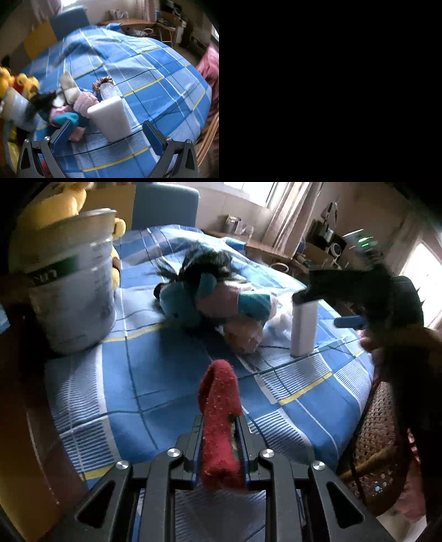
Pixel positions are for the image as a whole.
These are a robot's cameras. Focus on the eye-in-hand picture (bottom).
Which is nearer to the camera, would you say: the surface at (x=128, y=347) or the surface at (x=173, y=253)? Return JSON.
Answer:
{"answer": "surface at (x=128, y=347)"}
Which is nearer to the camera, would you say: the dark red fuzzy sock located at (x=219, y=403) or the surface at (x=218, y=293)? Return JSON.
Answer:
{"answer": "dark red fuzzy sock located at (x=219, y=403)"}
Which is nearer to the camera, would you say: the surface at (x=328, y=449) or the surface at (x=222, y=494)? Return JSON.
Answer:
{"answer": "surface at (x=222, y=494)"}
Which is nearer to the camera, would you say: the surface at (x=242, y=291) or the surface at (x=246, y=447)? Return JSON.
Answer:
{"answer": "surface at (x=246, y=447)"}
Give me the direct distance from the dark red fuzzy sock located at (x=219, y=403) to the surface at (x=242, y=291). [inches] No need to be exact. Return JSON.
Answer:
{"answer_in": 6}
